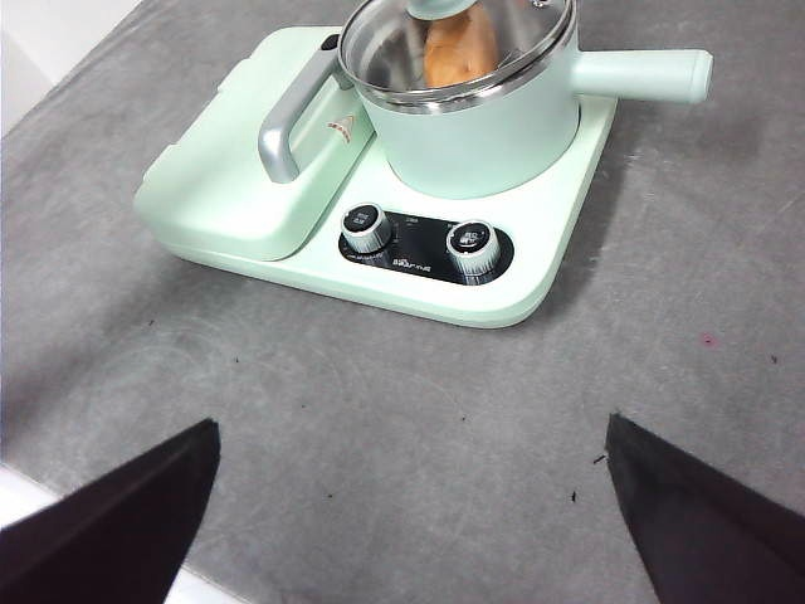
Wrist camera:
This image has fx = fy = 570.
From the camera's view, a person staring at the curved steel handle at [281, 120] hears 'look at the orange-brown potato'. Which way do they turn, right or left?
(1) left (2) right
(2) right
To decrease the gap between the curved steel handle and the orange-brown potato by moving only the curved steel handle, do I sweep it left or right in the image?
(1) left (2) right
(2) right
